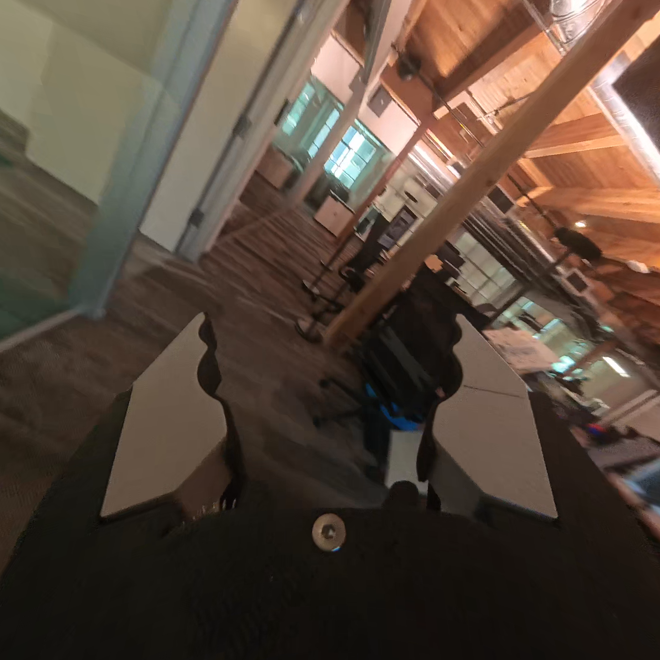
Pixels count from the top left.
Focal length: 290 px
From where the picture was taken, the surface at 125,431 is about 7.3 centimeters away.
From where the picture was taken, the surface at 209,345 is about 10.7 centimeters away.
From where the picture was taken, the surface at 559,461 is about 6.5 centimeters away.
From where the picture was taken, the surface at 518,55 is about 298.1 centimeters away.
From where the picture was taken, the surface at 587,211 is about 442.1 centimeters away.
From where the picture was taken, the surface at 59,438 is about 86.8 centimeters away.
